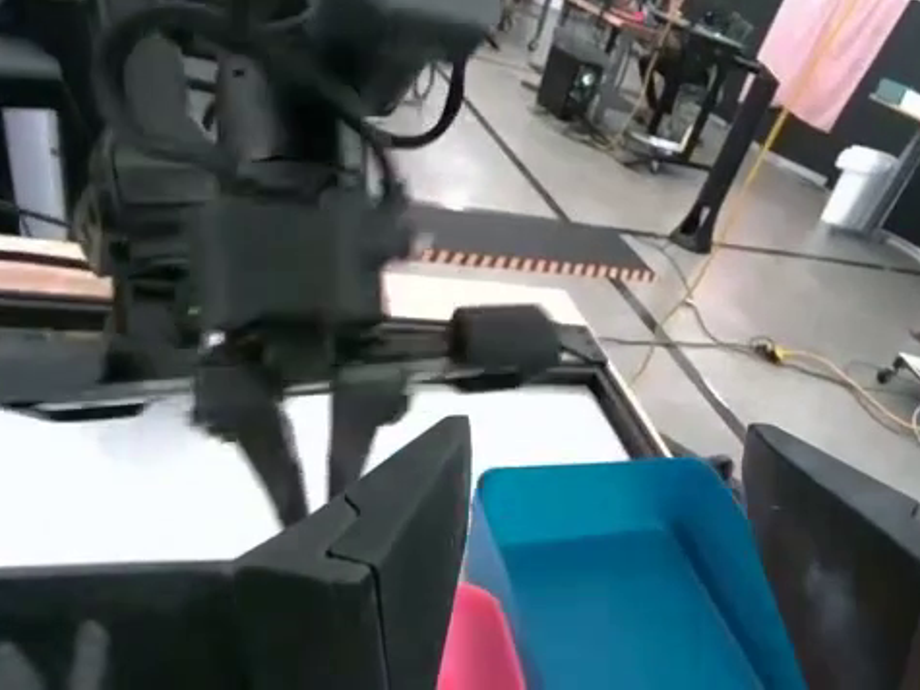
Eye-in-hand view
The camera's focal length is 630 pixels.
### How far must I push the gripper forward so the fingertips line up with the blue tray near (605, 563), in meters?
0.262

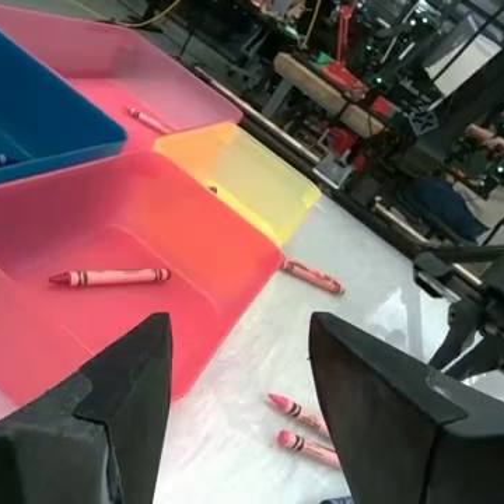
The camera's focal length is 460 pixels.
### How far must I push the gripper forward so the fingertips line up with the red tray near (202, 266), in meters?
0.229

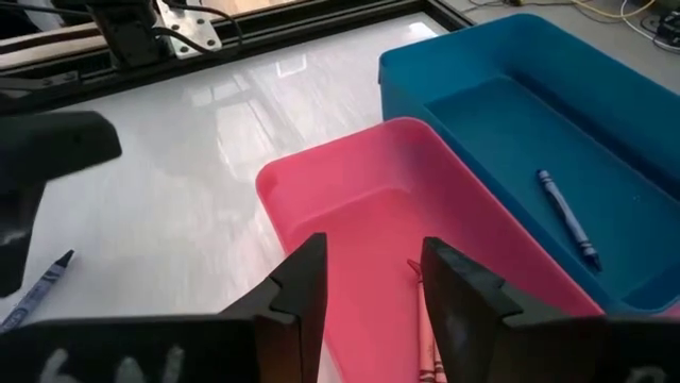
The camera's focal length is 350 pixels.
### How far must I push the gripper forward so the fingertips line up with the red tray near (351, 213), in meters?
0.163

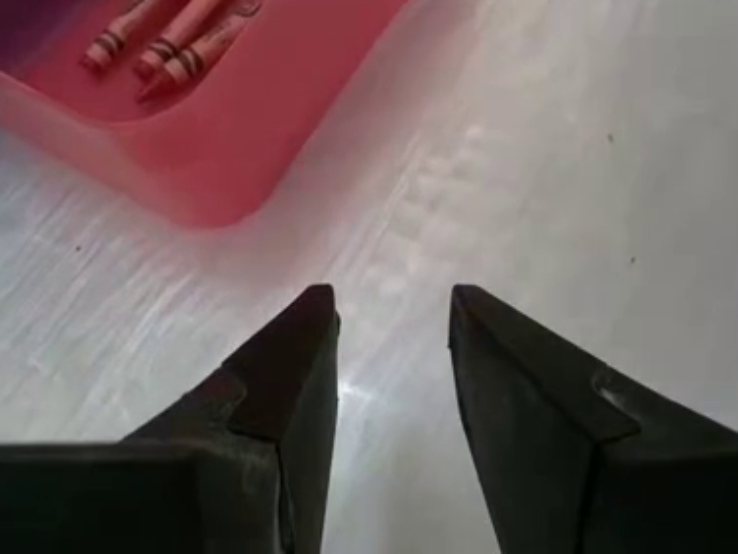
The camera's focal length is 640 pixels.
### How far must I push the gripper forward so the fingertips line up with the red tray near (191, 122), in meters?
0.037

